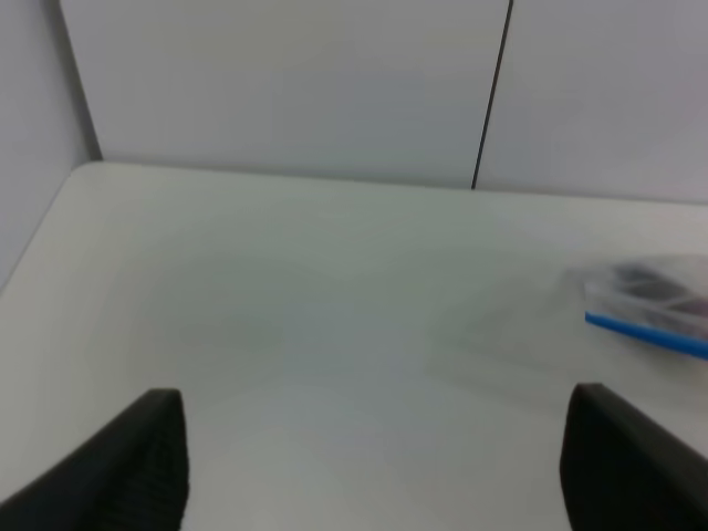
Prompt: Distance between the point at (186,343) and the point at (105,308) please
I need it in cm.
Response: 7.8 centimetres

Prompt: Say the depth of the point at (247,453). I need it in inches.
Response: 18.0 inches

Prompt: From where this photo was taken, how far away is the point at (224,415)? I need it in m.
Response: 0.477 metres

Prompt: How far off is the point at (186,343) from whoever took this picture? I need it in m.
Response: 0.519 metres

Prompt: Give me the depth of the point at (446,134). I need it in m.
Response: 0.674 metres

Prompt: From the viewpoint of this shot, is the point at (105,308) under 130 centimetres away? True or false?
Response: true

